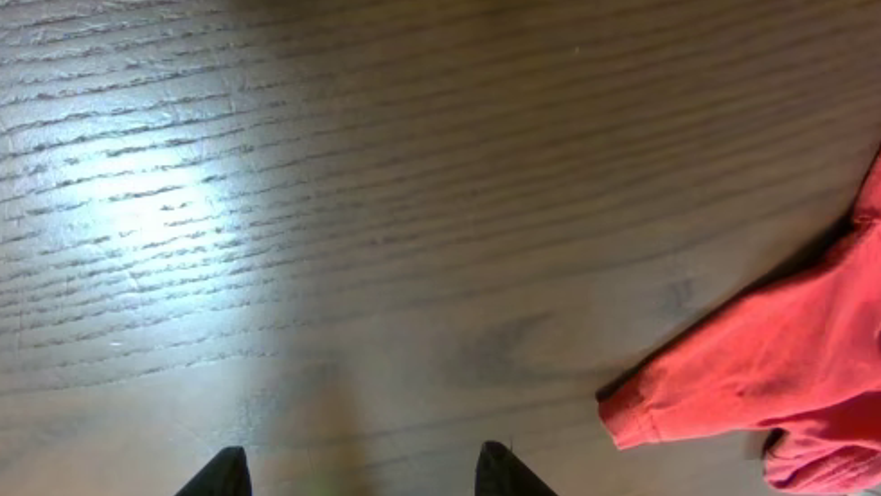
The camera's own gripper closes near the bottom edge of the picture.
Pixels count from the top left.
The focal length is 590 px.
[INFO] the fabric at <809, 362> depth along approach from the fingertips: 132mm.
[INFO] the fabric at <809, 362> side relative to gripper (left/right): Right.
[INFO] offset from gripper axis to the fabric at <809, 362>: 185mm right; 60mm down.
